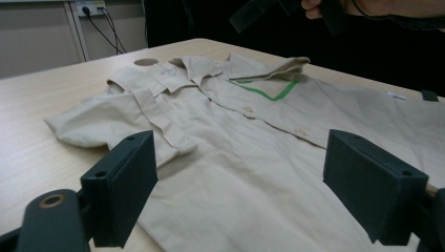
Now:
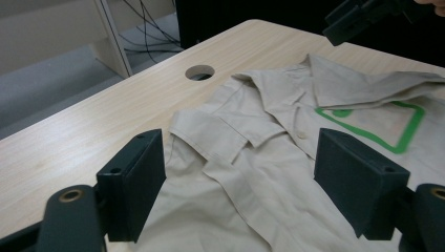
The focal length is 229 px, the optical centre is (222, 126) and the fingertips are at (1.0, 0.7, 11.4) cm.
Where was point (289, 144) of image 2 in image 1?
[197, 92]
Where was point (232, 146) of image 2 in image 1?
[153, 90]
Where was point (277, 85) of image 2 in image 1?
[200, 65]
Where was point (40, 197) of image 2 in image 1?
out of view
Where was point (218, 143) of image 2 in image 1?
[143, 87]
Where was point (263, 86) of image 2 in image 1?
[189, 65]
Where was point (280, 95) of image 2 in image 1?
[202, 71]
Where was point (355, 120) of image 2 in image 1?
[252, 85]
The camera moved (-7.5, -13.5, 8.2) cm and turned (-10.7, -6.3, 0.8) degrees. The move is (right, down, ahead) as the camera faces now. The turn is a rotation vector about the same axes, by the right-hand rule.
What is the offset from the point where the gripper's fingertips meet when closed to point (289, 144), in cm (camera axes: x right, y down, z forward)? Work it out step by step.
Match in image 1: (197, 92)
Lens distortion: small
Corrected for the turn = (197, 92) rotated by (10.7, 6.3, -0.8) degrees = (221, 47)
Shift in y = 47 − 144 = -97 px
Pixels from centre = 47 − 126 = -79 px
Depth = (focal length × move down − pixels from centre × move ahead) / shift = (229 × (-13.5) − (-79) × 8.2) / (-97) = (-3091.5 − (-647.8)) / (-97) = -2443.7 / (-97) = 25.2 cm
Right of the camera = (x − centre x) × depth / focal length = (289 − 222) × 25.2 / 229 = 7.4 cm
Down from the camera = (y − centre y) × depth / focal length = (144 − 126) × 25.2 / 229 = 2.0 cm
Offset = (right, down, depth) − fingertips = (7.4, 2.0, 25.2) − (1.0, 0.7, 11.4) = (6.4, 1.3, 13.8) cm
Between the fingers? no
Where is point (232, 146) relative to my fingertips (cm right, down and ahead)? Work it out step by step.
Match in image 1: (153, 90)
Lens distortion: small
Corrected for the turn = (153, 90) rotated by (10.7, 6.3, -0.8) degrees = (176, 47)
Shift in y = 47 − 146 = -99 px
Pixels from centre = 47 − 126 = -79 px
Depth = (focal length × move down − pixels from centre × move ahead) / shift = (229 × (-13.5) − (-79) × 8.2) / (-99) = (-3091.5 − (-647.8)) / (-99) = -2443.7 / (-99) = 24.7 cm
Right of the camera = (x − centre x) × depth / focal length = (232 − 222) × 24.7 / 229 = 1.1 cm
Down from the camera = (y − centre y) × depth / focal length = (146 − 126) × 24.7 / 229 = 2.2 cm
Offset = (right, down, depth) − fingertips = (1.1, 2.2, 24.7) − (1.0, 0.7, 11.4) = (0.1, 1.5, 13.3) cm
Between the fingers? no
